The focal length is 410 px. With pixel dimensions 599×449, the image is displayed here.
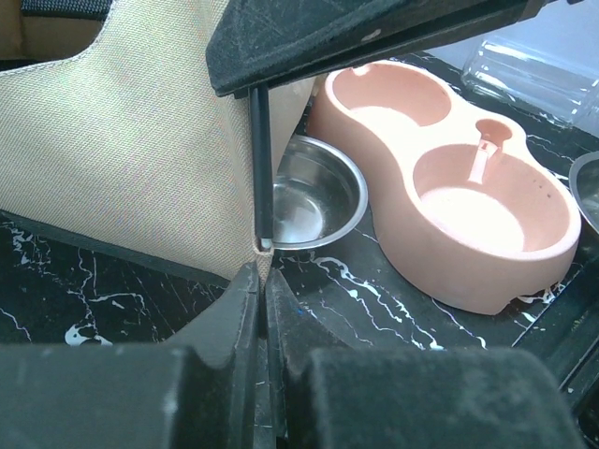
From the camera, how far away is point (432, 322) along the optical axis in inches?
12.19

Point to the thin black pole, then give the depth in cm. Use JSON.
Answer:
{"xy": [260, 168], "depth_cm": 12.6}

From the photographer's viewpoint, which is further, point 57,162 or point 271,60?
point 57,162

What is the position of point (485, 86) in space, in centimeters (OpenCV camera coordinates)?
(24.2, -18.0, 54.9)

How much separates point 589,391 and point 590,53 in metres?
0.39

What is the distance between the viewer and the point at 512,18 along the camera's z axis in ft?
0.33

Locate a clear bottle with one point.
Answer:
(534, 79)

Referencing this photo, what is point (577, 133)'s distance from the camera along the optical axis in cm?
50.4

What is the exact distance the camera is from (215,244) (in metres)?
0.15

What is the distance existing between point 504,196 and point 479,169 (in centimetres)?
3.3

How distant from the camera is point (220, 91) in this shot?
116 mm

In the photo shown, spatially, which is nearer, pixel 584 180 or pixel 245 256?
pixel 245 256

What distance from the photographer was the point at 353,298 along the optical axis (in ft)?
1.03

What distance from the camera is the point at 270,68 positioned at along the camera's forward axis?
0.346 ft

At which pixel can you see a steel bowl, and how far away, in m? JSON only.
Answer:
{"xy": [314, 192], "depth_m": 0.385}

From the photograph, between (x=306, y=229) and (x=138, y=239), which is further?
(x=306, y=229)

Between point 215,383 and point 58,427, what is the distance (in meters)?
0.02

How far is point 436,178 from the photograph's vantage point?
1.316ft

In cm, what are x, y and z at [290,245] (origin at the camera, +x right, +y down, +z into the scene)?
(-0.7, 1.5, 28.4)

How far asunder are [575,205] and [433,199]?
0.11 m

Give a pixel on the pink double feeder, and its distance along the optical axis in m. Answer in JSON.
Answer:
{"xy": [450, 178], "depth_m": 0.403}
